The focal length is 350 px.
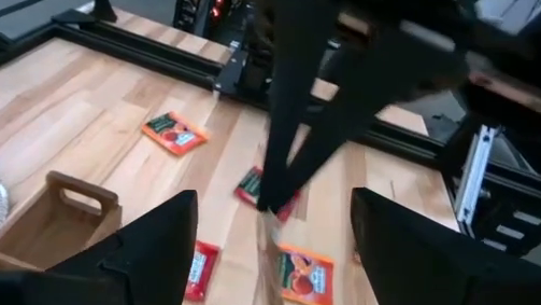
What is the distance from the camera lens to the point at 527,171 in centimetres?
65.7

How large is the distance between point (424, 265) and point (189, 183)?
15.04 inches

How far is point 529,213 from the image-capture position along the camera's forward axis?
62.6 centimetres

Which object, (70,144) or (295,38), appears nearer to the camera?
(295,38)

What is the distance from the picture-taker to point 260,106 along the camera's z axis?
590mm

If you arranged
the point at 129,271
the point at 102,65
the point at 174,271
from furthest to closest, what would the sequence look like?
1. the point at 102,65
2. the point at 174,271
3. the point at 129,271

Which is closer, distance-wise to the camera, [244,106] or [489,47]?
[489,47]

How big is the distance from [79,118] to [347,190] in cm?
38.9

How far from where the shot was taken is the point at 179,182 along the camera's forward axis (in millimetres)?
427

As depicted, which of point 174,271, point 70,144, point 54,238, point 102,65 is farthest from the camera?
point 102,65

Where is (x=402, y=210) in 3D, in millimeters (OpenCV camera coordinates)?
(33, 15, 90)

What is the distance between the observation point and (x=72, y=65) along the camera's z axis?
0.54 metres

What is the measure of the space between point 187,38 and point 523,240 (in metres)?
0.74

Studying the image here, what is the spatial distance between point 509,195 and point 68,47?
789 millimetres

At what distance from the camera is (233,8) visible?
8.286 feet

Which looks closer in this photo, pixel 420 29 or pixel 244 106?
pixel 420 29

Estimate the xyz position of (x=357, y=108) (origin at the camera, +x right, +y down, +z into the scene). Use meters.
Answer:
(0.030, -0.015, 0.121)

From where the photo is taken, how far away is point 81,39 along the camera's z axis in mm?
580

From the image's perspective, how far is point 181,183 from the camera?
42.7cm

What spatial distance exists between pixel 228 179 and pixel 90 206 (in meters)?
0.17

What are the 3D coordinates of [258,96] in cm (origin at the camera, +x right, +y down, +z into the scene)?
(-2.1, -9.5, 59.1)

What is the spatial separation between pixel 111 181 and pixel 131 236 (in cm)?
36.1

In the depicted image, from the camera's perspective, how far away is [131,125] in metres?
0.47
